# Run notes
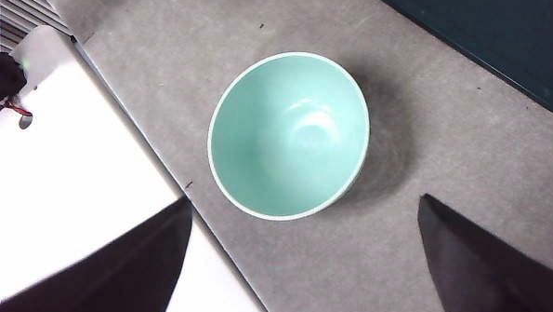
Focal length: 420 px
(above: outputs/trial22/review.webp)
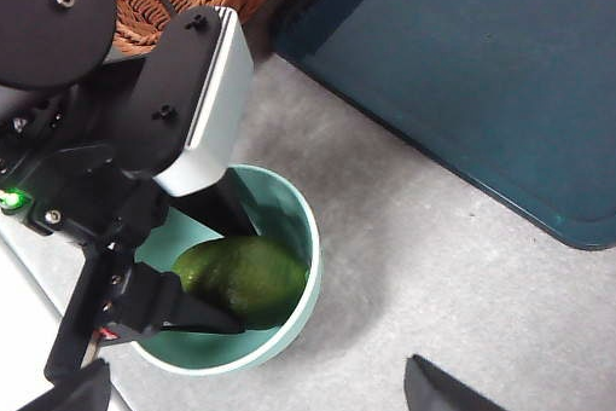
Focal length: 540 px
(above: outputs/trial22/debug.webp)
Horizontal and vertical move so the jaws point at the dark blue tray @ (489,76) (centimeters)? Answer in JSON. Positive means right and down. {"right_cm": 14.2, "down_cm": -4.6}
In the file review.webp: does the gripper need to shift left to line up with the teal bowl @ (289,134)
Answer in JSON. {"result": true}
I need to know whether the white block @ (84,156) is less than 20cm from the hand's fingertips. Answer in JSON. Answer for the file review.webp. {"result": false}
